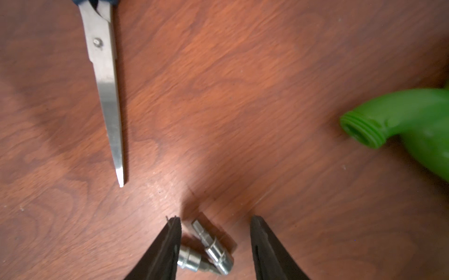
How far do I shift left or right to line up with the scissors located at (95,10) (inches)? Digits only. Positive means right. -2.7
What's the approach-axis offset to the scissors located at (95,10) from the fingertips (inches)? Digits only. 1.7
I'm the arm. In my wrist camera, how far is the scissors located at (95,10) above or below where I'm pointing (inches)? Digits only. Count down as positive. -4.3
